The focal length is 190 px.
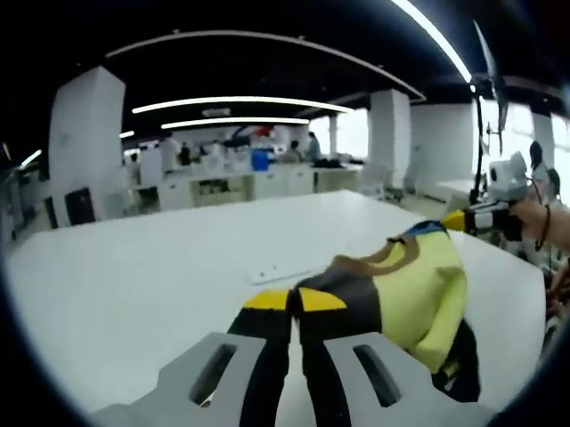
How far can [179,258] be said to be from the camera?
410 mm

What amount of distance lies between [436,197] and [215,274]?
4.879m

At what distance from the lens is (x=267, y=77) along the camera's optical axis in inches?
133.38

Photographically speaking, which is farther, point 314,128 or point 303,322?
point 314,128

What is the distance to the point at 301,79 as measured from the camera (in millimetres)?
3583

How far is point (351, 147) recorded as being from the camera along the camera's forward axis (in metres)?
5.285

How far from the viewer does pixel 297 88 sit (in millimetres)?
4163

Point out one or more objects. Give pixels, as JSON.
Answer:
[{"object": "garment", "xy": [405, 288]}, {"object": "table", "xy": [134, 285]}]

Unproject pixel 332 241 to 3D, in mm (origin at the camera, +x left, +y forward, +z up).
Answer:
(-114, 516, -91)

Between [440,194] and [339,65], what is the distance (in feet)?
11.875

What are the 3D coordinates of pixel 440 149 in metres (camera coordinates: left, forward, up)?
(-3.536, 3.304, 1.429)

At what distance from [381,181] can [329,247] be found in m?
2.305

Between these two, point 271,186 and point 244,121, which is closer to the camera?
point 271,186

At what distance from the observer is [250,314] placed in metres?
0.079

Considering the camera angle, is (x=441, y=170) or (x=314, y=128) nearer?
(x=441, y=170)

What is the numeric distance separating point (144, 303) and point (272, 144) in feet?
19.778

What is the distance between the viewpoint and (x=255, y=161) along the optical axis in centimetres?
229.8

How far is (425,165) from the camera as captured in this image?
3.767 meters
